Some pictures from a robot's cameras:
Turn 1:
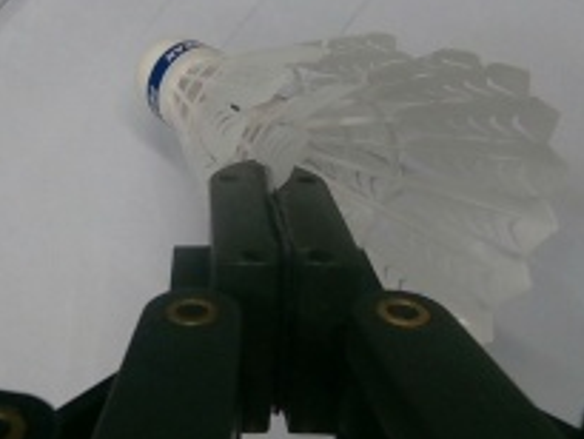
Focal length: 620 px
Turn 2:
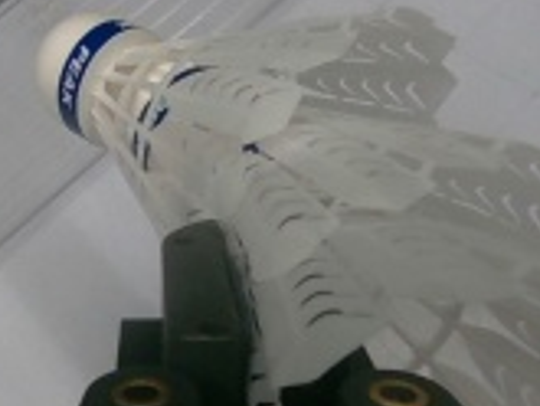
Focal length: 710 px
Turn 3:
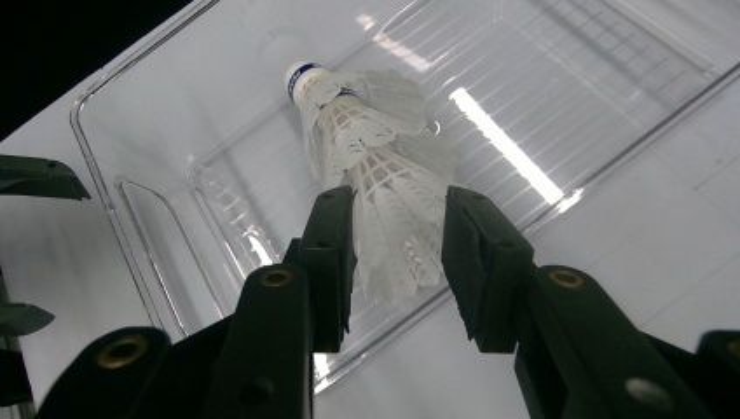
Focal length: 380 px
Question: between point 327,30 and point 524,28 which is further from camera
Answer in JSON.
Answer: {"value": "point 327,30"}

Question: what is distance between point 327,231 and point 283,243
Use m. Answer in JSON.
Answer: {"value_m": 0.128}

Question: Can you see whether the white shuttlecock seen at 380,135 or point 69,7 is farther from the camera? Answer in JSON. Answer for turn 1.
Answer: {"value": "point 69,7"}

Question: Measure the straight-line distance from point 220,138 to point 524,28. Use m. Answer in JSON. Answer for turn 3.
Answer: {"value_m": 0.190}

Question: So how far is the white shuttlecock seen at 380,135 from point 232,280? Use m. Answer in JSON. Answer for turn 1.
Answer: {"value_m": 0.059}

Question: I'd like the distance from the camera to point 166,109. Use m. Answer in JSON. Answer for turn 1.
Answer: {"value_m": 0.165}

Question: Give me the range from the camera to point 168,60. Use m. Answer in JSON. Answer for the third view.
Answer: {"value_m": 0.269}

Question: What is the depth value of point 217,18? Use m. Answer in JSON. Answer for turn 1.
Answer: {"value_m": 0.204}

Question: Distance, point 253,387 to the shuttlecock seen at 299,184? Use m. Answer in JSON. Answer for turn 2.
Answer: {"value_m": 0.038}

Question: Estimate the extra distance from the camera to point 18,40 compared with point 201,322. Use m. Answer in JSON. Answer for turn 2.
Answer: {"value_m": 0.185}

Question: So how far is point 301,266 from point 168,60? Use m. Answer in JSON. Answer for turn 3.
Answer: {"value_m": 0.260}

